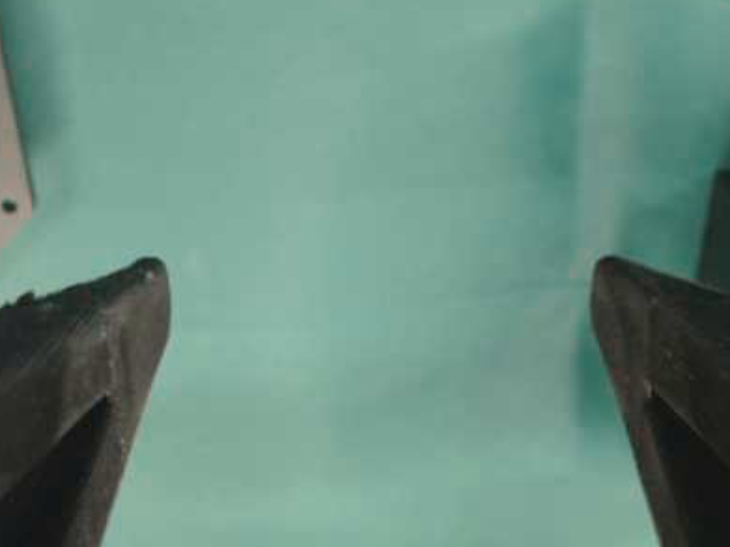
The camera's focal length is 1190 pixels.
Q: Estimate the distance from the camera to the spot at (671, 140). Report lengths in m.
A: about 0.409 m
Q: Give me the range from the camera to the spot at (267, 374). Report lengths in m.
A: about 0.439 m
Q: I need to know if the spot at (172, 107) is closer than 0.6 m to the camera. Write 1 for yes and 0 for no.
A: 1
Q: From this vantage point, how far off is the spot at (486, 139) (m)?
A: about 0.401 m
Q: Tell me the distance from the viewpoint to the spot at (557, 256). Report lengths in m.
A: about 0.426 m
